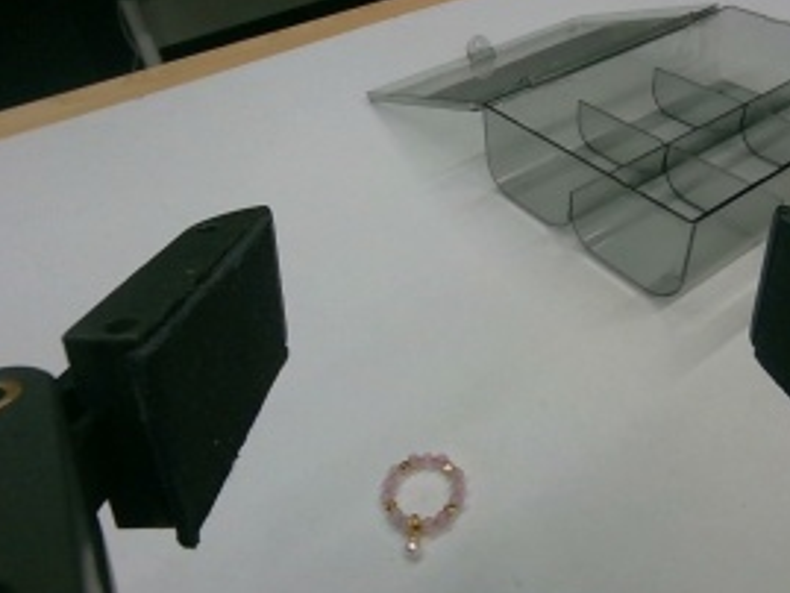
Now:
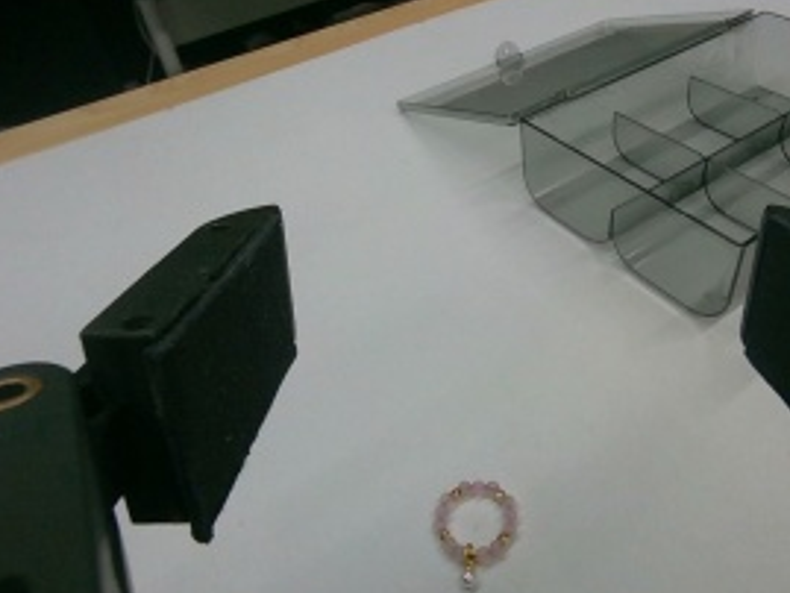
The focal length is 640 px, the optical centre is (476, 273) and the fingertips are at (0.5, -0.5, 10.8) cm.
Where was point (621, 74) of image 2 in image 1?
[584, 63]
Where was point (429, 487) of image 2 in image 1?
[380, 463]
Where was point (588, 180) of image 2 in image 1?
[553, 166]
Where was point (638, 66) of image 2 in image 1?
[602, 55]
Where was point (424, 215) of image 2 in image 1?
[389, 201]
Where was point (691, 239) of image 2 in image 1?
[652, 221]
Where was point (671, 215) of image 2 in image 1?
[633, 199]
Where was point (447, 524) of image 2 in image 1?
[395, 495]
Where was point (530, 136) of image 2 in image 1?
[493, 121]
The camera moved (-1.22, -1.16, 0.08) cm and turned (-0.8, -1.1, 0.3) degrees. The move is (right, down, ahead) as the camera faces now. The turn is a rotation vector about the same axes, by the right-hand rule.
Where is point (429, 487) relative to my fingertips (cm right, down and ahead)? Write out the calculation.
In image 1: (380, 463)
Lens distortion: small
Without the rotation = (380, 463) rotated by (0.8, 1.1, -0.3) degrees = (394, 453)
Shift in x = 394 - 429 = -35 px
Pixels from centre = 394 - 476 = -82 px
Depth = (focal length * move right - pixels from centre * move ahead) / shift = (640 * (-1.22) - (-82) * 0.08) / (-35) = (-780.8 - (-6.56)) / (-35) = -774.24 / (-35) = 22.1 cm
Right of the camera = (x - centre x) * depth / focal length = (429 - 476) * 22.1 / 640 = -1.6 cm
Down from the camera = (y - centre y) * depth / focal length = (487 - 273) * 22.1 / 640 = 7.4 cm
Offset = (right, down, depth) - fingertips = (-1.6, 7.4, 22.1) - (0.5, -0.5, 10.8) = (-2.1, 7.9, 11.3) cm
Between the fingers? no
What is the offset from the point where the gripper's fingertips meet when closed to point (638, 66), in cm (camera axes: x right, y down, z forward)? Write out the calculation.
In image 1: (602, 55)
Lens distortion: small
Without the rotation = (602, 55) rotated by (0.8, 1.1, -0.3) degrees = (614, 43)
Shift in x = 614 - 638 = -24 px
Pixels from centre = 614 - 476 = 138 px
Depth = (focal length * move right - pixels from centre * move ahead) / shift = (640 * (-1.22) - 138 * 0.08) / (-24) = (-780.8 - 11.04) / (-24) = -791.84 / (-24) = 33.0 cm
Right of the camera = (x - centre x) * depth / focal length = (638 - 476) * 33.0 / 640 = 8.4 cm
Down from the camera = (y - centre y) * depth / focal length = (66 - 273) * 33.0 / 640 = -10.7 cm
Offset = (right, down, depth) - fingertips = (8.4, -10.7, 33.0) - (0.5, -0.5, 10.8) = (7.9, -10.2, 22.2) cm
Between the fingers? no
